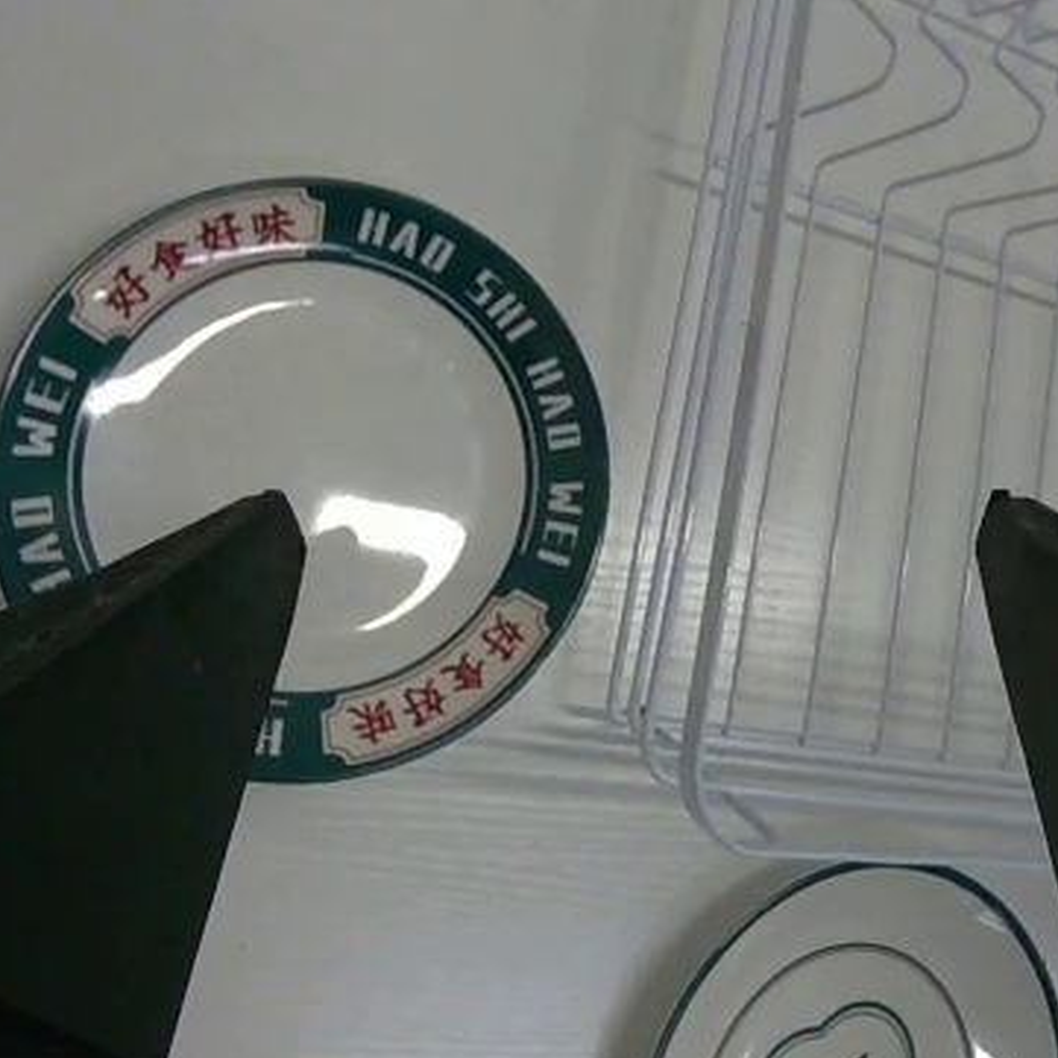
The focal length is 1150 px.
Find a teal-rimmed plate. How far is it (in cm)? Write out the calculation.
Location: (317, 341)
Opposite edges: (62, 287), (558, 640)
Size in pixels = sqrt((558 - 62)^2 + (640 - 287)^2) = 609 px
True size ≈ 18.1 cm
Depth = focal length * true size / size in pixels = 1150 * 18.1 / 609 = 34.2 cm
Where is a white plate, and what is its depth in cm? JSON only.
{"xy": [880, 971], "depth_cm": 41.8}
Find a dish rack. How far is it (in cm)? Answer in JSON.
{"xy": [1056, 232], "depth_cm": 50.2}
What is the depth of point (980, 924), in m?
0.439
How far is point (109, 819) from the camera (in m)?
0.099
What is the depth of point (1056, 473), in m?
0.486
